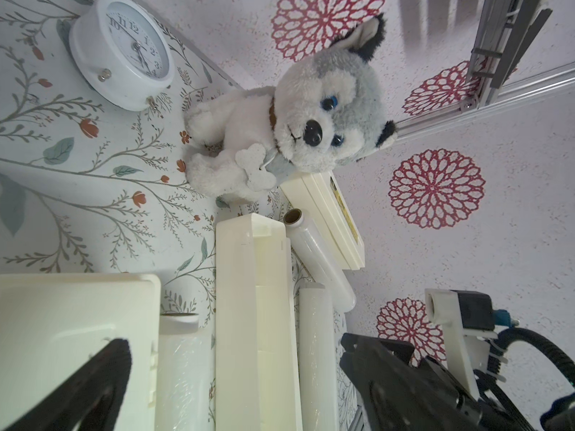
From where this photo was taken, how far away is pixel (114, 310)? Maybe 0.121 meters.
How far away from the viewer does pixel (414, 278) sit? 0.759 meters, roughly.
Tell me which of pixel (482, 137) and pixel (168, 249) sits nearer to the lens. Pixel (168, 249) is closer.
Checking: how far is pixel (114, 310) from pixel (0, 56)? I'd say 0.197 meters.
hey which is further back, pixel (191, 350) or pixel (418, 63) That's pixel (418, 63).
